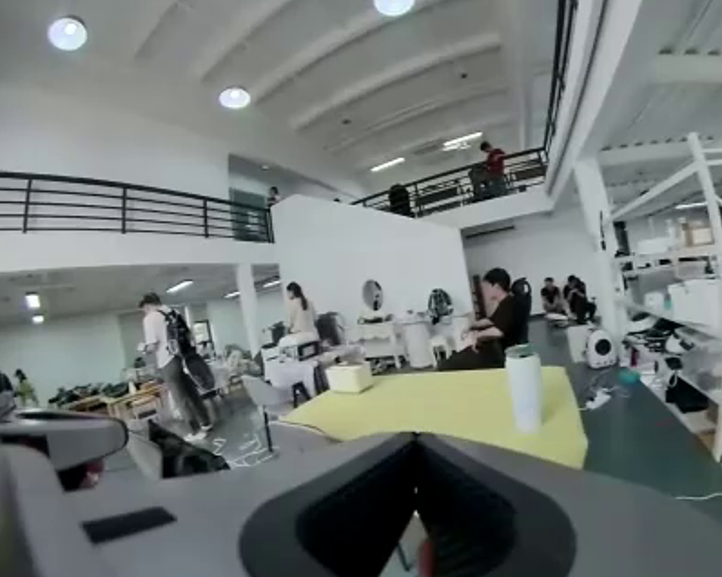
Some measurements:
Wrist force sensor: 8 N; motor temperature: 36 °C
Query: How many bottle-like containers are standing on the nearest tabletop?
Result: There is one bottle-like container on it.
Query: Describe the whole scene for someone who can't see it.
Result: This is a large, bright indoor workspace with white walls, a high ceiling and an upper level with dark railings. Several people are sitting or standing around the room, among tables, chairs and cluttered shelves. A yellow table with a pale bottle-like container and a small box on it stands in front of the gripper.
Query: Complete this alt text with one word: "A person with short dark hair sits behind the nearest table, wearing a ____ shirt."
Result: Black
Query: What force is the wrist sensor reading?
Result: The wrist force sensor reads 8 N.
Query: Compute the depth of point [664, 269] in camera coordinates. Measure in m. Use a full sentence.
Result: From the look of it, point [664, 269] is 1.29 m from the camera.
